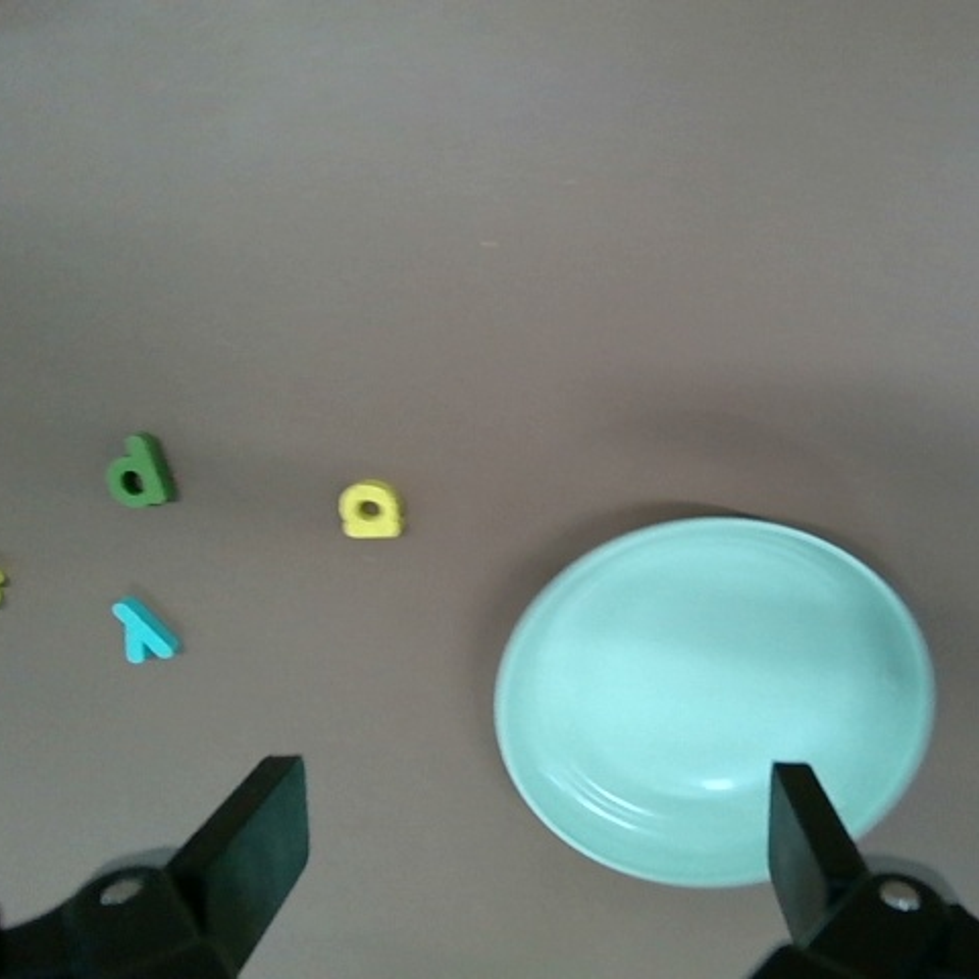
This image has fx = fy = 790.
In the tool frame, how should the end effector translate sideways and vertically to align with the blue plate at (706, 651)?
The sideways and vertical offset from the gripper's axis to the blue plate at (706, 651) is 65 mm to the right and 39 mm down.
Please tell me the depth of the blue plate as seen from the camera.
Along the camera's viewing axis, the blue plate is 373 mm out.
